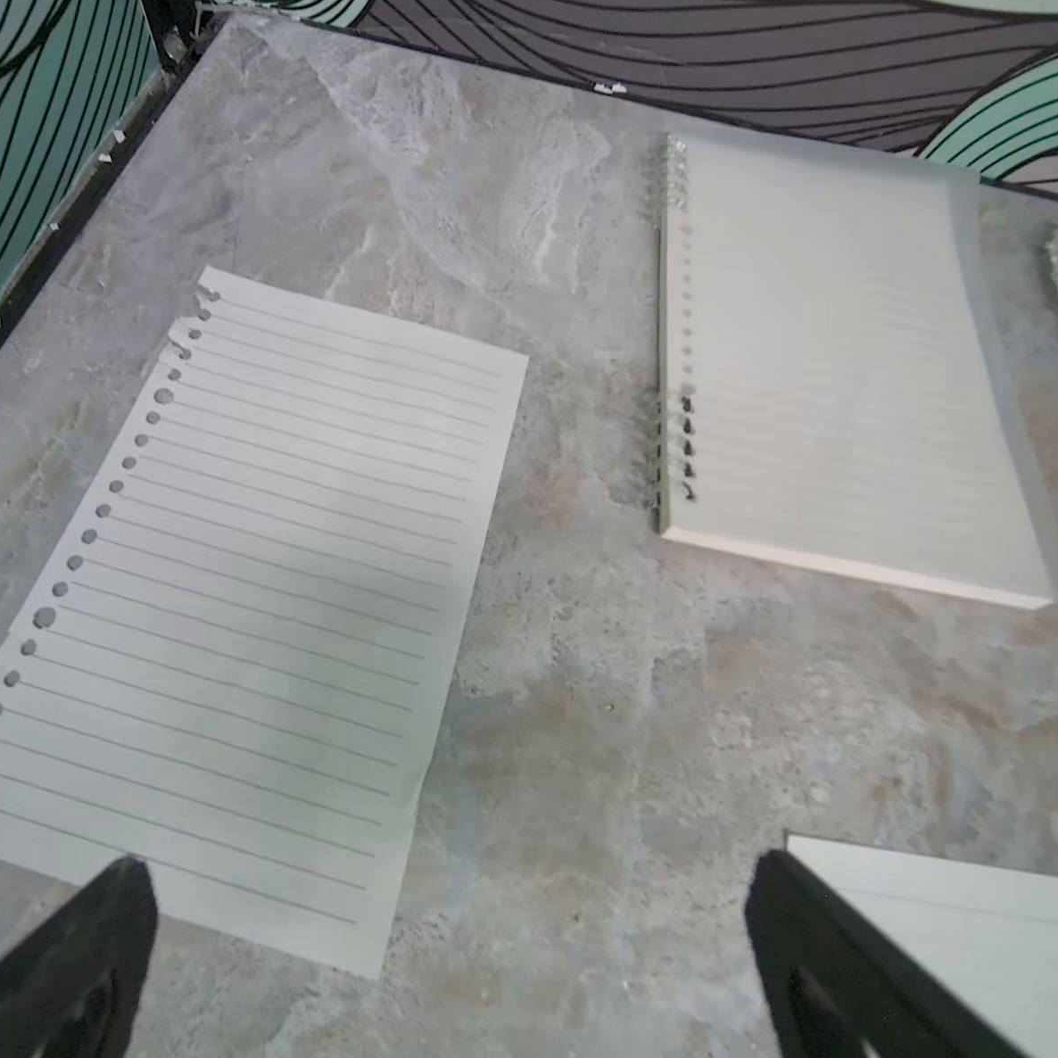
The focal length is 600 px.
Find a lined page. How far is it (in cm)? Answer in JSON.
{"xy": [244, 601], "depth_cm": 20.9}
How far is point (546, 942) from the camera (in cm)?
17.2
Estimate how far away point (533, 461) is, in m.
0.232
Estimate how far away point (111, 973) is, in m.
0.082
